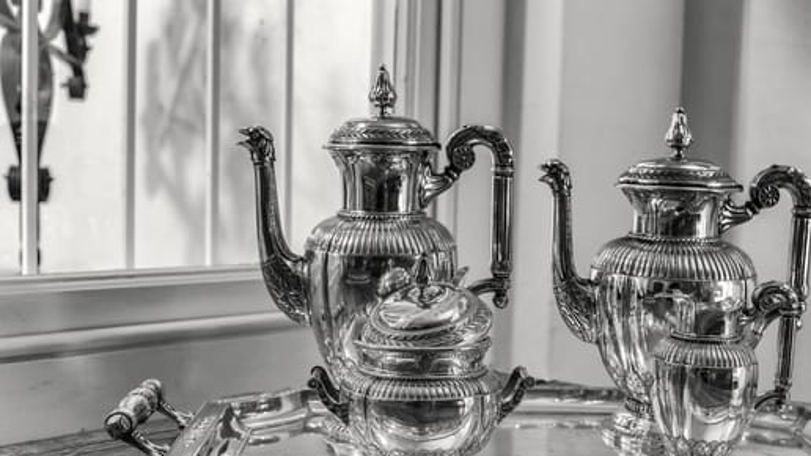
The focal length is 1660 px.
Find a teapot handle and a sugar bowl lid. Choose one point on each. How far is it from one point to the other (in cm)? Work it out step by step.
Teapot handle: at (796, 253), depth ~ 122.6 cm
Sugar bowl lid: at (428, 315), depth ~ 109.2 cm
Gap in the image plane ~ 27.0 cm
Depth gap = 122.6 - 109.2 = 13.4 cm
Total distance = sqrt(gap in the image plane**2 + depth gap**2) = sqrt(27.0**2 + 13.4**2) = 30.1 cm
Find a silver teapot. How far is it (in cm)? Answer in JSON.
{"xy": [676, 272], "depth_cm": 118.8}
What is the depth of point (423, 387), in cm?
107.5
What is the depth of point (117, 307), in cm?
131.8
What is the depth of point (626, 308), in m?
1.215
